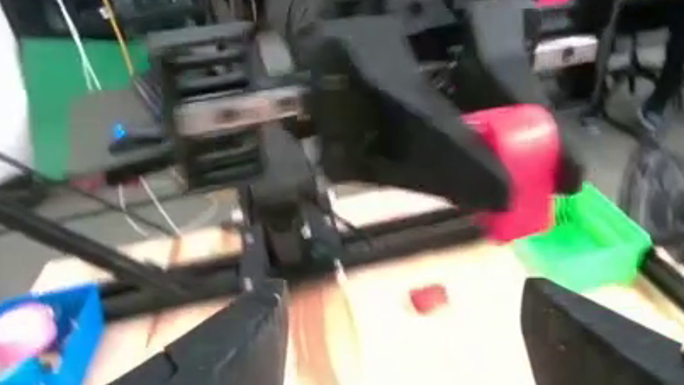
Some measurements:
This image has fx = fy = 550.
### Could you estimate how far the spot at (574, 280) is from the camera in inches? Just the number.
21.2

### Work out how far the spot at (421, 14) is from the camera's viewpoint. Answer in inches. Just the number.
8.4

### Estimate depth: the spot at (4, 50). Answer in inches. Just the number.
128.2

